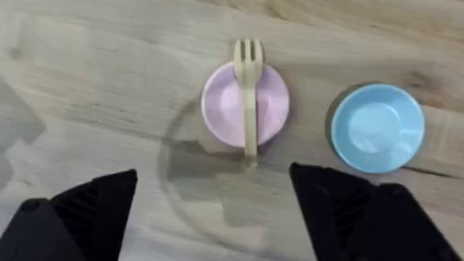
What's the minimum gripper opening that fits around the light blue plate at (376, 127)? A rough figure will do.
Answer:
approx. 83 mm
Distance, the light blue plate at (376, 127) to the pink plate at (225, 106)? A rough figure will do.
Answer:
approx. 137 mm
At what distance from the camera does the fork appear? A rough figure will do.
Answer:
approx. 304 mm
